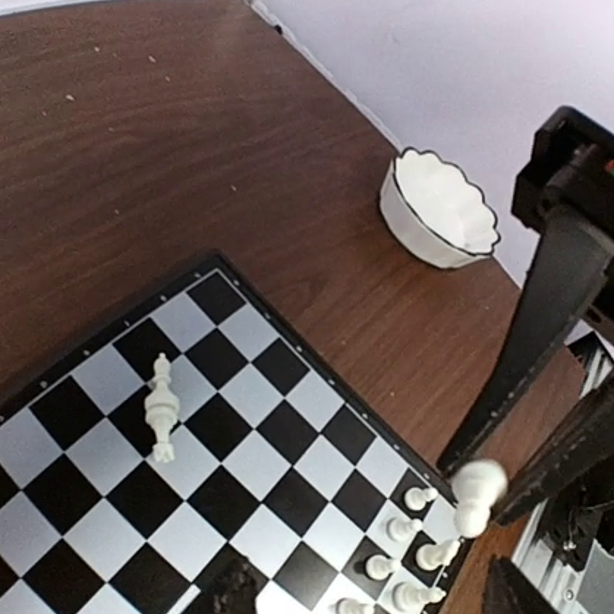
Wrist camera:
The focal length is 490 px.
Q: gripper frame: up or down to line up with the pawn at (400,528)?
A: down
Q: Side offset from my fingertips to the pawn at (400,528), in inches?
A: right: 0.8 in
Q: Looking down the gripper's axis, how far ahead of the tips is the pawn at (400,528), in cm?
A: around 16.0 cm
